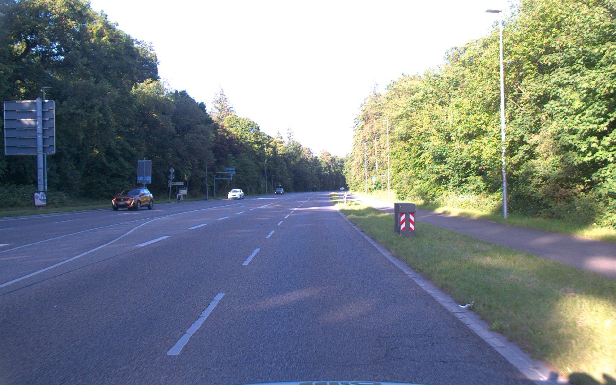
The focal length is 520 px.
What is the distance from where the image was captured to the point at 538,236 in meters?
15.5

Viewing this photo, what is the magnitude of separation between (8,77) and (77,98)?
21.0ft

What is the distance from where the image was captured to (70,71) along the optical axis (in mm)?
47974

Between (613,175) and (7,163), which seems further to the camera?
(7,163)

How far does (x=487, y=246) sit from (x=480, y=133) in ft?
38.7

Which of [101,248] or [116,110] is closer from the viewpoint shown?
[101,248]

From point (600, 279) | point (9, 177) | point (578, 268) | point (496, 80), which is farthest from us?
point (9, 177)

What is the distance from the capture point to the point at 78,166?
50.2m

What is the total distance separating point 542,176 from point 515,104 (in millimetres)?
3343

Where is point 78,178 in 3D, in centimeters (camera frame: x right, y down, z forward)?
(-2273, -104, 5019)

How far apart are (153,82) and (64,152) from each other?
874 inches

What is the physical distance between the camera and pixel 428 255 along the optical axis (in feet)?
37.6

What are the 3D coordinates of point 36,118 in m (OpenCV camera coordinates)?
(-16.93, -4.13, 31.68)

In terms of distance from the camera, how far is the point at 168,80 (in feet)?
208

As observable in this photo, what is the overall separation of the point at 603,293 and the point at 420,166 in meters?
35.2

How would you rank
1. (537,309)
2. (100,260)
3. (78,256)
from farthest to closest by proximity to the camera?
1. (78,256)
2. (100,260)
3. (537,309)

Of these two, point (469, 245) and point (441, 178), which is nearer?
point (469, 245)

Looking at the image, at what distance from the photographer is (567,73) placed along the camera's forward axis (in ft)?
56.0

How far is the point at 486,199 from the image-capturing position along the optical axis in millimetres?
26957

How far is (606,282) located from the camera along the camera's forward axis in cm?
818

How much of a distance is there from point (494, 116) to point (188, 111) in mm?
56755

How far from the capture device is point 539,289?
7.59 metres

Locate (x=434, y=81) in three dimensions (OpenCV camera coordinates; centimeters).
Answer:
(1195, -1012, 5088)
